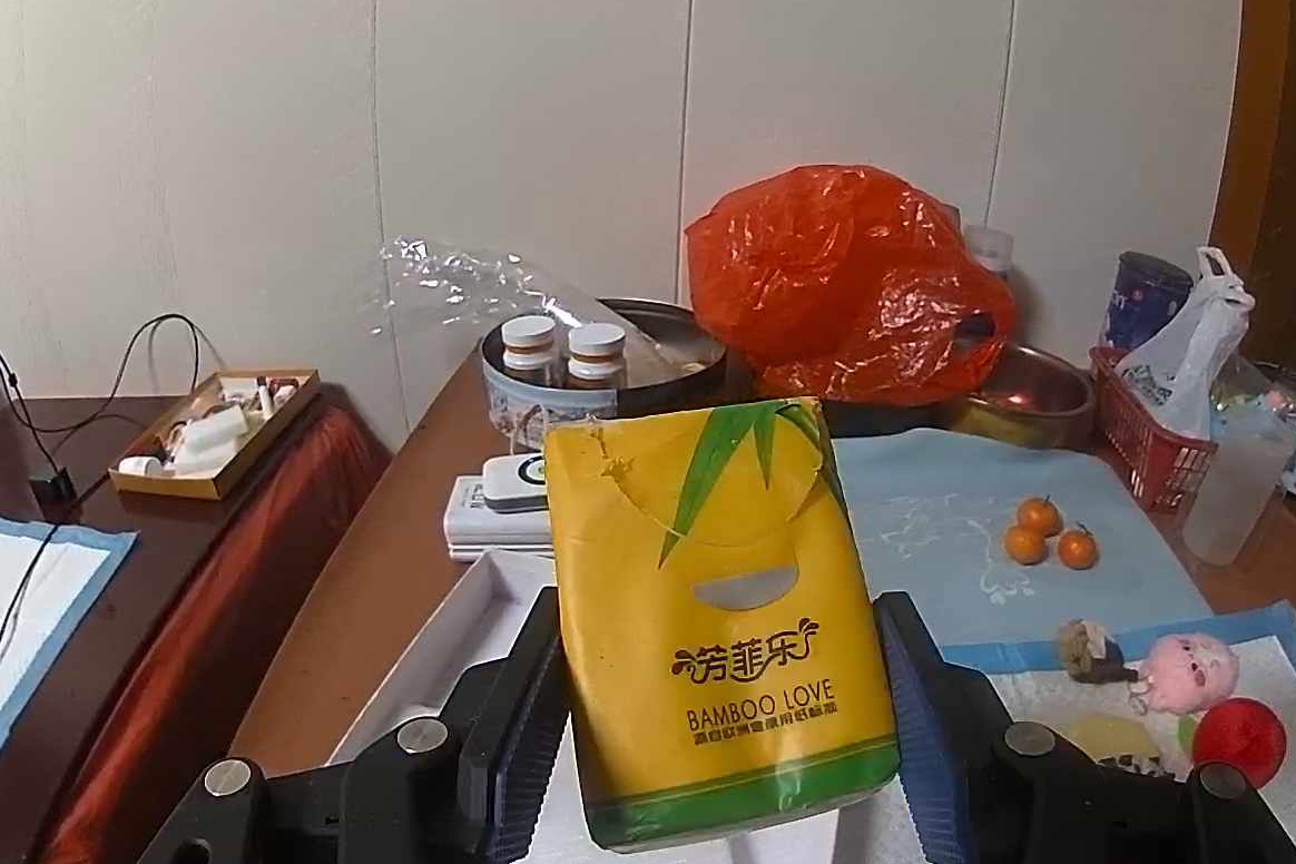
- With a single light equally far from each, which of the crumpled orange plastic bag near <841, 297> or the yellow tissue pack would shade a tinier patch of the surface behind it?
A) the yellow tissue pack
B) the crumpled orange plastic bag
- A
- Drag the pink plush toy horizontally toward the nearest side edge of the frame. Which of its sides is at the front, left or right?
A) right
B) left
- A
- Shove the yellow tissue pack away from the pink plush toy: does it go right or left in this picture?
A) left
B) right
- A
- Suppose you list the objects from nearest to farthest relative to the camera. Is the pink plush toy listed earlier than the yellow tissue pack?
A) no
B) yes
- A
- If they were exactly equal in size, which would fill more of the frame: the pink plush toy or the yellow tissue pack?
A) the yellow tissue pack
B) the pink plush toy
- A
